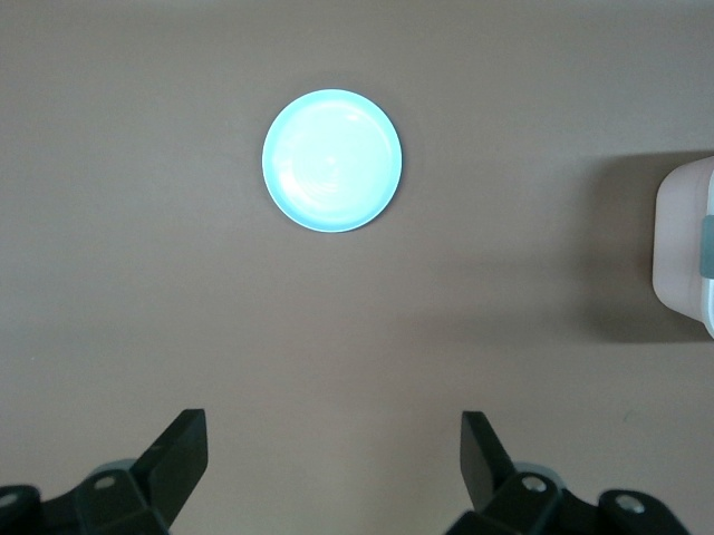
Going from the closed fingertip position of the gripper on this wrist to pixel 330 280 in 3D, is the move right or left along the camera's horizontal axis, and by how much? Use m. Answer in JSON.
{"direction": "left", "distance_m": 0.032}

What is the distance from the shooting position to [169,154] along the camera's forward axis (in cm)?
60.0

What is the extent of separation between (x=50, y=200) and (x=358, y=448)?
577mm

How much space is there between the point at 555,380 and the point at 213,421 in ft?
1.660

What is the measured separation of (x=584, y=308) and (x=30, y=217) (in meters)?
0.801

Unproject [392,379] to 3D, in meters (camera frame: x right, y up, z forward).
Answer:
(0.046, -0.155, 0.626)

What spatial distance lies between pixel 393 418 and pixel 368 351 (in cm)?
10.8

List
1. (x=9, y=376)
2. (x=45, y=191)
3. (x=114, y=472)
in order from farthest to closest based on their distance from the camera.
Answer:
1. (x=9, y=376)
2. (x=45, y=191)
3. (x=114, y=472)

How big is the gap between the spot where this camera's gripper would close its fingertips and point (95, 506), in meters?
0.085

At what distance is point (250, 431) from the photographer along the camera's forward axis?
2.129ft

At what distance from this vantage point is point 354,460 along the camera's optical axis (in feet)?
2.120

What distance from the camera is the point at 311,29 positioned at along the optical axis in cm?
56.8

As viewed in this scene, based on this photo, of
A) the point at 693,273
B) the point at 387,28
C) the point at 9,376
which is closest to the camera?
the point at 693,273

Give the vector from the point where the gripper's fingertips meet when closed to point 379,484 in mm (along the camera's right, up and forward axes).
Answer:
(39, -258, 485)

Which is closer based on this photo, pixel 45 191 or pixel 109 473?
pixel 109 473

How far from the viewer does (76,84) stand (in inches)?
23.39

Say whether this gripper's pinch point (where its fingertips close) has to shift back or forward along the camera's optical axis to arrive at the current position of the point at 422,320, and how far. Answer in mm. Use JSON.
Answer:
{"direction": "forward", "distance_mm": 448}

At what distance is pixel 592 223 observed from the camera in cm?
58.2

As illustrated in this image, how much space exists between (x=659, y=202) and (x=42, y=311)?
88.0 cm

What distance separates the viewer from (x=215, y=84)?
0.584m

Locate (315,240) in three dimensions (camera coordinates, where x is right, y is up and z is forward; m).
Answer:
(-0.063, 0.045, 0.605)

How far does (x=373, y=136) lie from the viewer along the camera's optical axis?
1.885 feet

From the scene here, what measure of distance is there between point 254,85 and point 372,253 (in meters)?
0.278

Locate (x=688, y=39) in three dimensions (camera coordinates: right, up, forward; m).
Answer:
(0.416, 0.295, 0.545)

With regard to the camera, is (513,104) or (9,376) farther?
(9,376)

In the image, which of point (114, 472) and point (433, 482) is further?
point (433, 482)

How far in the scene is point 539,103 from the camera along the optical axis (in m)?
0.565
